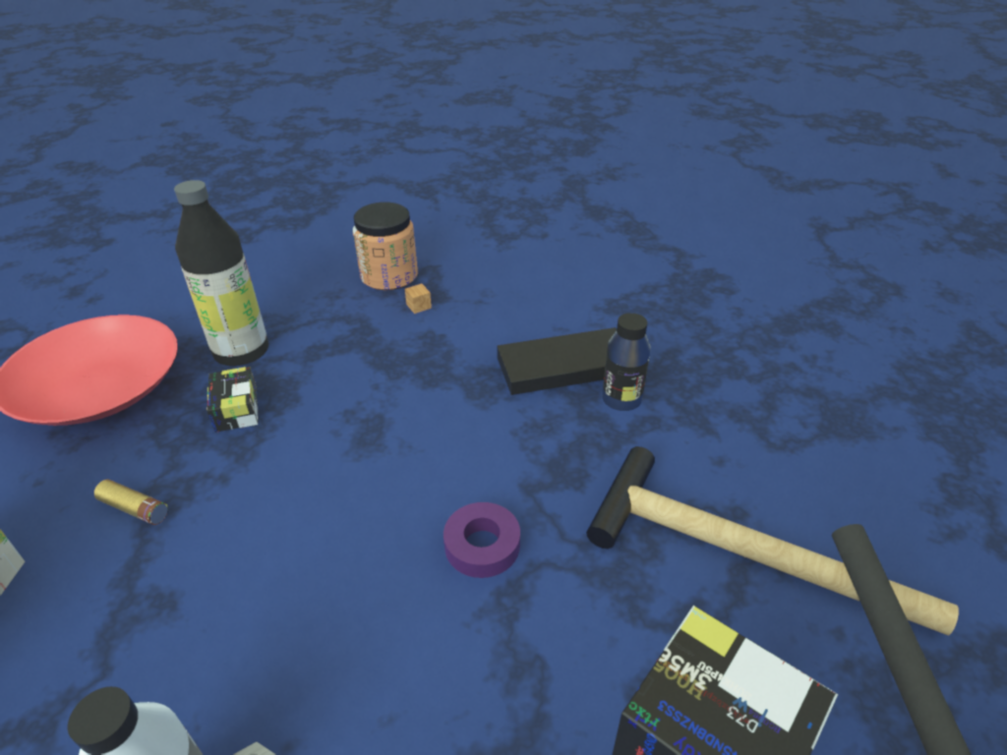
Distance of the jar near 385,246 from the lens?
A. 24.1 inches
B. 35.2 inches
C. 51.3 inches
B. 35.2 inches
Give the depth of the cube near 418,298 relative to the camera.
A. 35.0 inches
B. 20.1 inches
A. 35.0 inches
Checking: how far is the box near 232,399 from my camera right now?
A. 13.6 inches
B. 28.6 inches
B. 28.6 inches
The battery near 131,501 is how far from the camera?
A. 42.7 inches
B. 25.2 inches
B. 25.2 inches
Quick one: how much further out is the spot at pixel 92,195 than the spot at pixel 374,211?
A. 5.8 inches
B. 10.2 inches
B. 10.2 inches
What distance is the spot at pixel 637,677 from the camera at?
A. 14.8 inches
B. 20.9 inches
C. 10.5 inches
B. 20.9 inches
